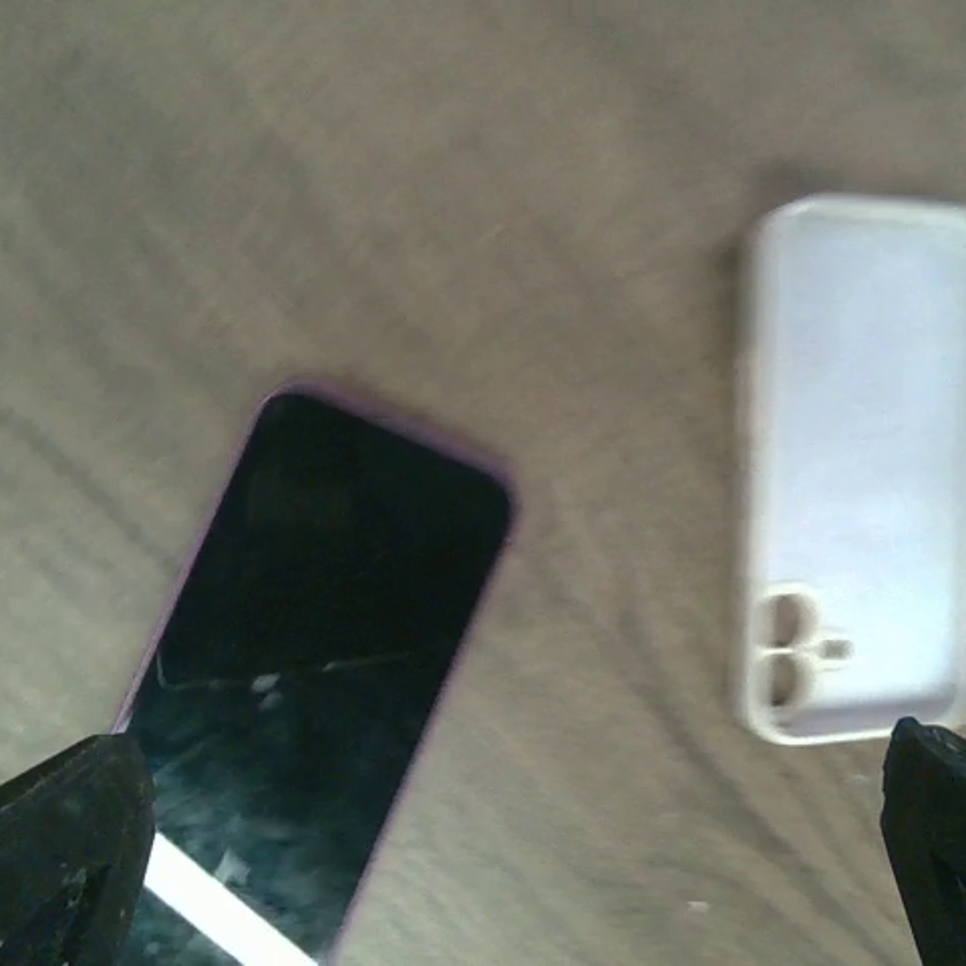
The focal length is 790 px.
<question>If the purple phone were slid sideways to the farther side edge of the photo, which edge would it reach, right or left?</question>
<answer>right</answer>
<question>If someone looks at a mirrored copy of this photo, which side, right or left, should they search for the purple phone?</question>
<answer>right</answer>
